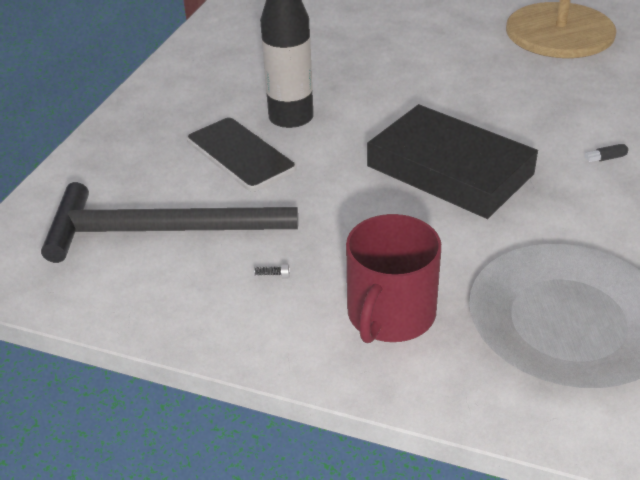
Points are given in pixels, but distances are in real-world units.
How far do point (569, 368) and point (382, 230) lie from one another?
218 mm

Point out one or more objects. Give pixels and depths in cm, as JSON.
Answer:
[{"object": "box", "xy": [452, 160], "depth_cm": 98.1}, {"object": "bolt", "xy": [273, 271], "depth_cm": 88.9}]

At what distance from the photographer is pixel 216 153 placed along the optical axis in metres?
1.057

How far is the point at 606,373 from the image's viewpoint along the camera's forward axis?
0.767m

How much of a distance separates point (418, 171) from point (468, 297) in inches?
7.36

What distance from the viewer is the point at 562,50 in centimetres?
121.3

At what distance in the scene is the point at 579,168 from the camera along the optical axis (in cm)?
102.1

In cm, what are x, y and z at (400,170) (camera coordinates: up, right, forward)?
(8.2, 9.5, 100.4)

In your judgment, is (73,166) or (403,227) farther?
(73,166)

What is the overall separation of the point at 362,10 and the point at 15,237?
67.6 centimetres

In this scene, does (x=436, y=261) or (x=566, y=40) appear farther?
(x=566, y=40)

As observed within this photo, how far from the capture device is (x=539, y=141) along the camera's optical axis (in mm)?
1067

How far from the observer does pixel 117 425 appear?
185.0cm

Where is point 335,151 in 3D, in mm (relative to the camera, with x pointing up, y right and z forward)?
(110, 19, 1065)

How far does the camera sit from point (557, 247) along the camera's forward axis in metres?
0.892

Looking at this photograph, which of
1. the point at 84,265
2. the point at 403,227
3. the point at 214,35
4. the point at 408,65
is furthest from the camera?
the point at 214,35

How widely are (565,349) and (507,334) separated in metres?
0.055

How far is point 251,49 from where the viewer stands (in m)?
1.273
